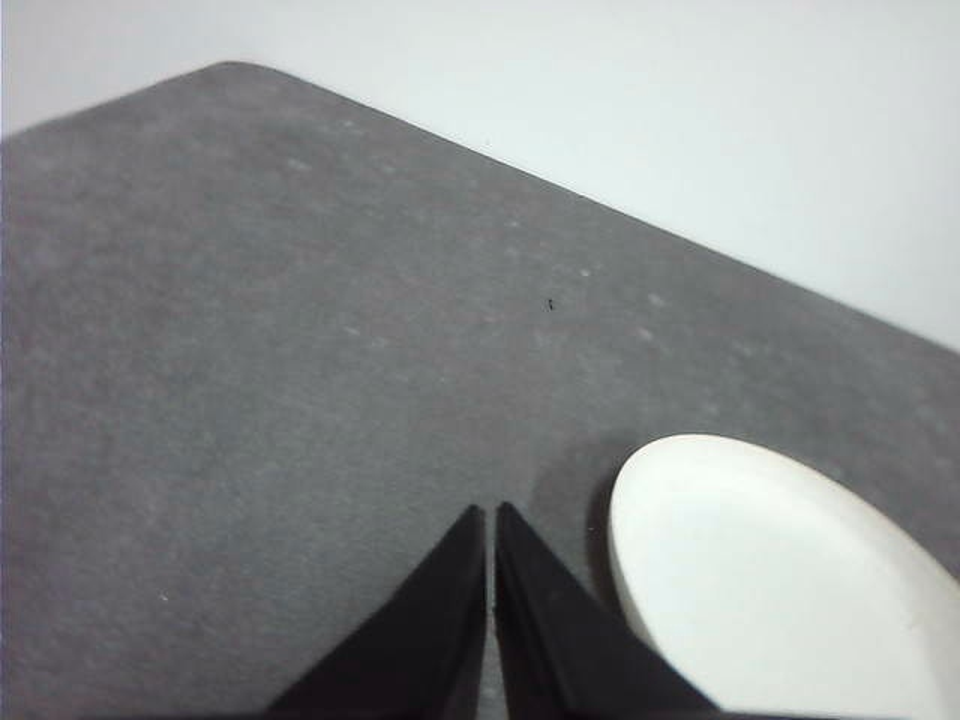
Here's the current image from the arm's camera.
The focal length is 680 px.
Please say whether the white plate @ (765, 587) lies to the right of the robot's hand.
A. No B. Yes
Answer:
B
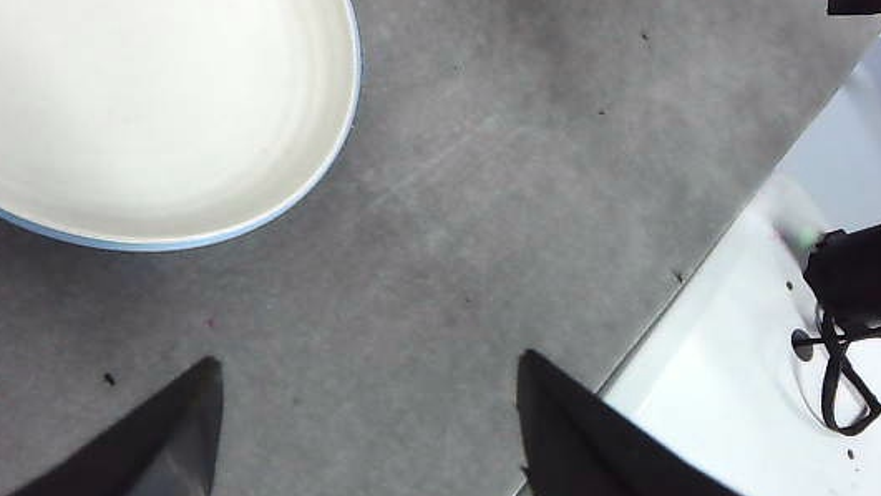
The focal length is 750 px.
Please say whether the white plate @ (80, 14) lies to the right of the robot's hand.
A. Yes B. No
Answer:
B
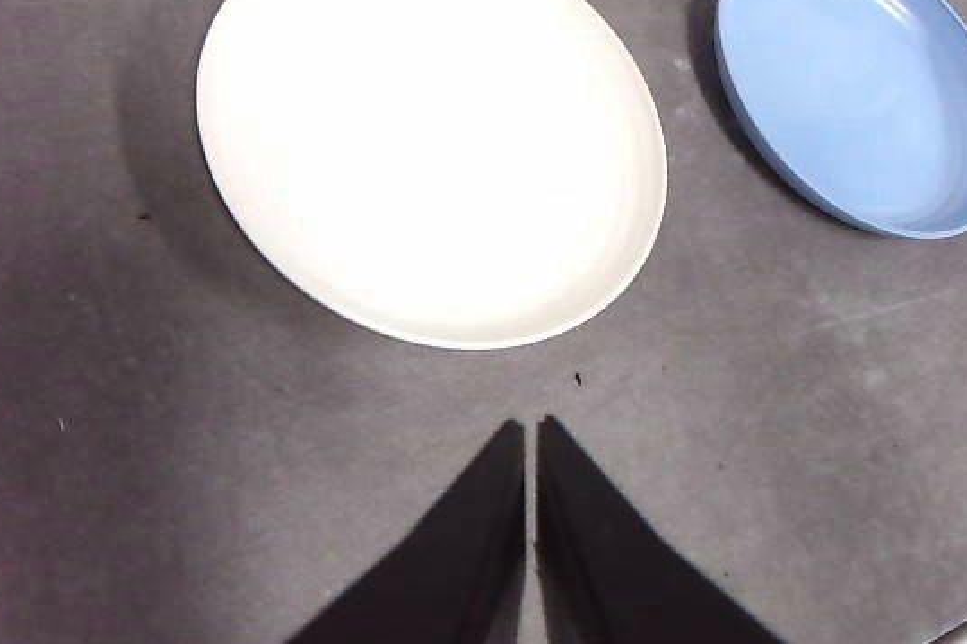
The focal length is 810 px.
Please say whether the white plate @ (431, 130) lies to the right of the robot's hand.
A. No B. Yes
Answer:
A
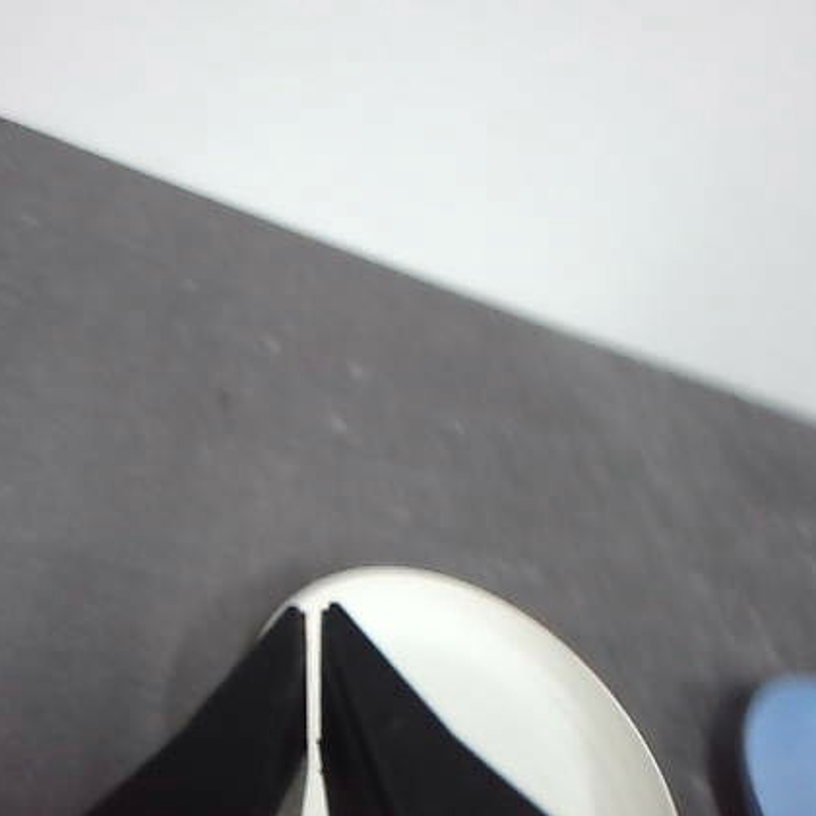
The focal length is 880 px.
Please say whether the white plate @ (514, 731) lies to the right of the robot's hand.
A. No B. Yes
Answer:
B
